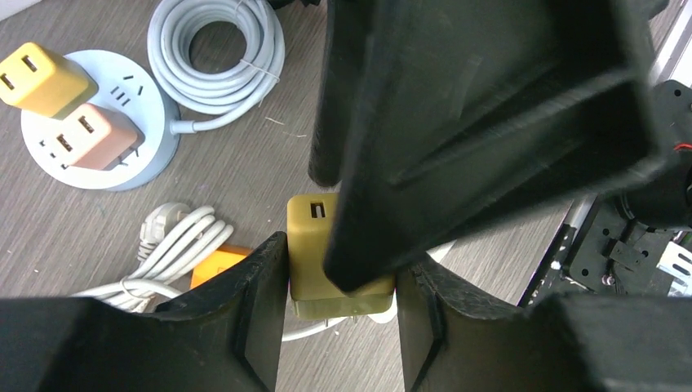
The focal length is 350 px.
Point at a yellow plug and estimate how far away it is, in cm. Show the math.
Pixel: (46, 85)
Edges: (32, 111), (59, 55)
Apparent size = sqrt((59 - 32)**2 + (111 - 55)**2) = 62 px
Physical size ~ 4.3 cm
Distance = focal length * physical size / apparent size = 350 * 4.3 / 62 = 24.3 cm
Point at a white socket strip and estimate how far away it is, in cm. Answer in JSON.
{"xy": [130, 94], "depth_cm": 27.0}
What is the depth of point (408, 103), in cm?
6.5
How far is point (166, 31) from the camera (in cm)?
26.1
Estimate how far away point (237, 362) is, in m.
0.075
